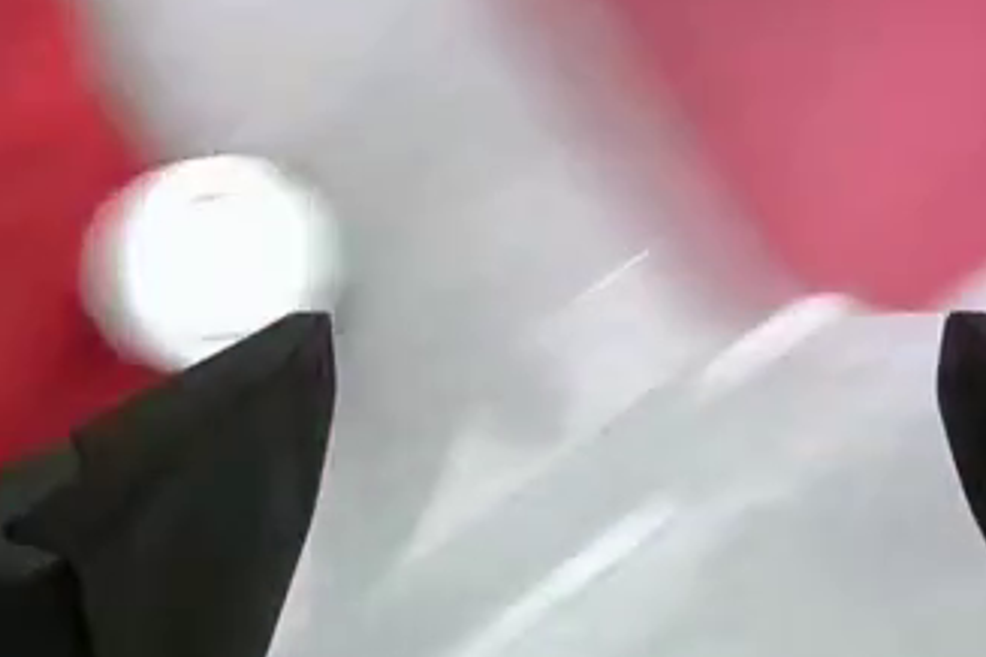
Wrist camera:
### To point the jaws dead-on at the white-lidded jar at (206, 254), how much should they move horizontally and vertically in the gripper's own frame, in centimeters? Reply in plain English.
To center the white-lidded jar at (206, 254) on the tool axis, the gripper moves 8.4 cm left and 2.7 cm down.

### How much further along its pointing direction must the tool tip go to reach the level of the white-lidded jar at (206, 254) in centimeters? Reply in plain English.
Moving straight along its axis, the tool tip reaches the level of the white-lidded jar at (206, 254) after 9.1 cm.

